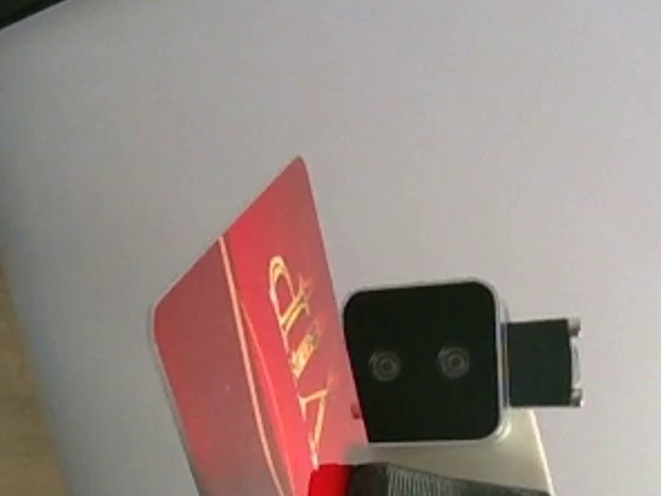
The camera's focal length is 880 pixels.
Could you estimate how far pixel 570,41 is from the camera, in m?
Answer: Roughly 0.749 meters from the viewpoint.
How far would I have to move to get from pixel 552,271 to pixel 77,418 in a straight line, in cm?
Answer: 43.8 centimeters or so.
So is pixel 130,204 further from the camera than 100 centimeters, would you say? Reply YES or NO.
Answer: NO
